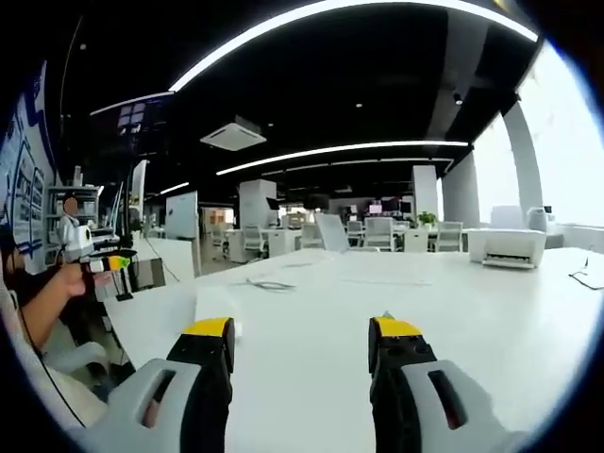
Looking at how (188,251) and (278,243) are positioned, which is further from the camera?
(278,243)

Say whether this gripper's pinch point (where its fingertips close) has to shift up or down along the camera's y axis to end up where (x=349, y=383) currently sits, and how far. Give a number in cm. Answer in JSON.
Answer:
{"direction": "down", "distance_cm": 12.2}

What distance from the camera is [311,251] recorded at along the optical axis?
1242mm

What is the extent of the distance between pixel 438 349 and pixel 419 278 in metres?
0.394

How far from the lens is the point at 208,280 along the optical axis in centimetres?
59.4

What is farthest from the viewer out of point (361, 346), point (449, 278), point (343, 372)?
point (449, 278)

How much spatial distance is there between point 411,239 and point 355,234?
2.641 meters

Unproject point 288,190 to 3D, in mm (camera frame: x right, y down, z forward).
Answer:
(-392, -1190, 5915)

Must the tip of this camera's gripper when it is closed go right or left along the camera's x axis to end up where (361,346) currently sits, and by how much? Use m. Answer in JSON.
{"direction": "right", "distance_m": 0.079}

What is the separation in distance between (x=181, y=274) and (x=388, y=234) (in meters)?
2.959

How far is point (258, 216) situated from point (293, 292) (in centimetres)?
532.8

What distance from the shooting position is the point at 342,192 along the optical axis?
5849 mm

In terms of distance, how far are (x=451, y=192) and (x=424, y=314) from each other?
6272 millimetres

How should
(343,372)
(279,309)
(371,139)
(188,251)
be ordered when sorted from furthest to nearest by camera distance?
(371,139) > (188,251) > (279,309) > (343,372)

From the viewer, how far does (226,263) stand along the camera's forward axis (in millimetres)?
4443

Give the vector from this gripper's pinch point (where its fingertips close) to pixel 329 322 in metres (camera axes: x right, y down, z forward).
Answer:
(0.042, 0.118, 0.215)

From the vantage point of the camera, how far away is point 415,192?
5.026 m

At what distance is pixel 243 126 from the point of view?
284.6 cm

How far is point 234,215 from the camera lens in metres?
5.863

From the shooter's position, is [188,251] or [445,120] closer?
[188,251]

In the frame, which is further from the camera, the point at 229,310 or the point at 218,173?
the point at 218,173

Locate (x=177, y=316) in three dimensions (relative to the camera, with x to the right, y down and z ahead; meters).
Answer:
(-0.255, 0.180, 0.326)

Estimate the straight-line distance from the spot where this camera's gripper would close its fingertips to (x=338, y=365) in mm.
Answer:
153

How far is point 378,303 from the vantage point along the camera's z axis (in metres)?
0.415

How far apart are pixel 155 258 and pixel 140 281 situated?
2.975 ft

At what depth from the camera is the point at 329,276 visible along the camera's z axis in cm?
67.4

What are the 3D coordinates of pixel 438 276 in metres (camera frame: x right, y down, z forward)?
(0.460, 0.159, 0.541)
